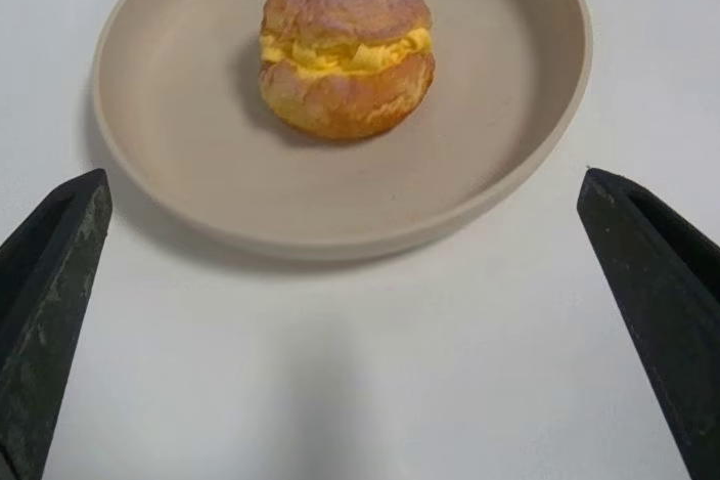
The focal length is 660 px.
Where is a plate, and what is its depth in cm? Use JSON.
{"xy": [189, 140], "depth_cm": 29.4}
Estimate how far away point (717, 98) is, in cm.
27.0
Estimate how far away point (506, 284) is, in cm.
23.7
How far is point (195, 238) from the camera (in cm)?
26.9
